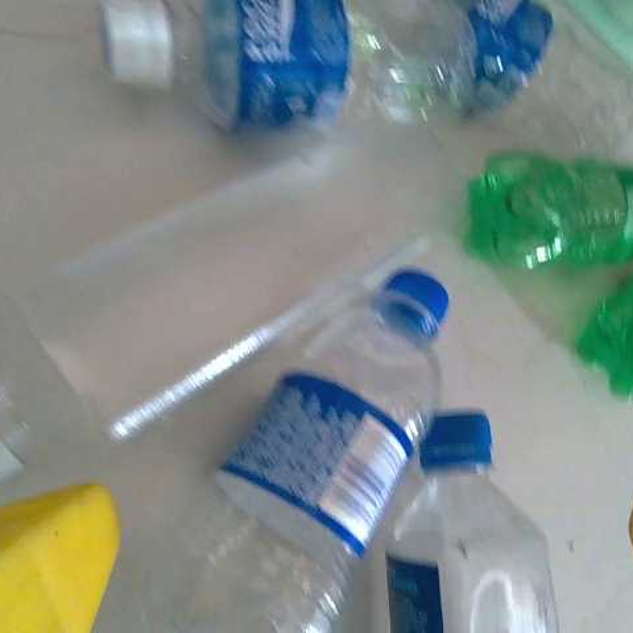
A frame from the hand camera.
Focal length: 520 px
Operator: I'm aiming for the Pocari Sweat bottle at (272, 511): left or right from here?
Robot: Left.
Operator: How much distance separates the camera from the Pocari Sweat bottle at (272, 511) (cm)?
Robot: Approximately 15.8 centimeters.
